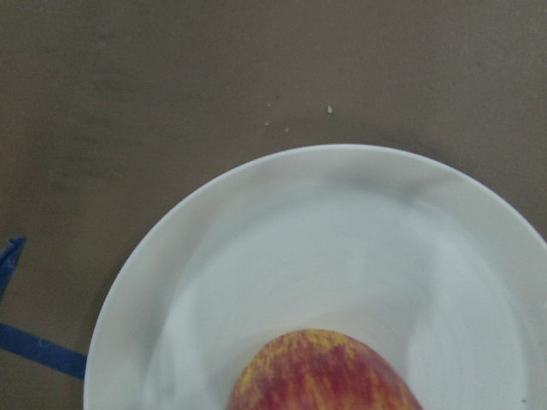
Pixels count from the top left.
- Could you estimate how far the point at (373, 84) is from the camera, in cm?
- The point at (373, 84) sits about 16.5 cm away.
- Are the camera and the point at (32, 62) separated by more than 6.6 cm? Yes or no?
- Yes
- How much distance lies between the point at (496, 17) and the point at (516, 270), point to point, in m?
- approx 0.105 m
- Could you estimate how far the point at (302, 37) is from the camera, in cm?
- 16.6 cm or so.
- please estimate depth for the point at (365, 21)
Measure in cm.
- It's about 16.6 cm away.
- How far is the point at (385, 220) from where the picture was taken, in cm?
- 15.8 cm from the camera.
